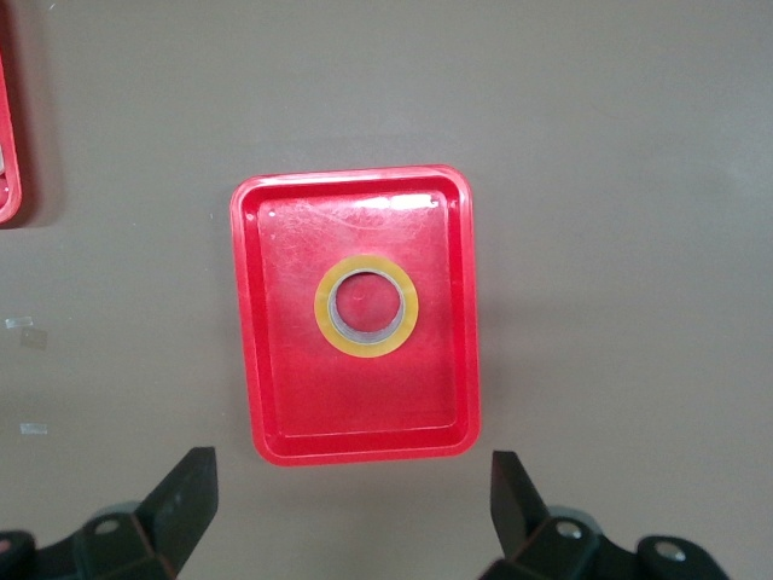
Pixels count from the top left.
Q1. In this image, is the tape at (358, 343) narrower than 19 centimeters? Return a boolean.
A1. true

Q2. What depth does the camera see the tape at (358, 343) at?
A2. 51.0 centimeters

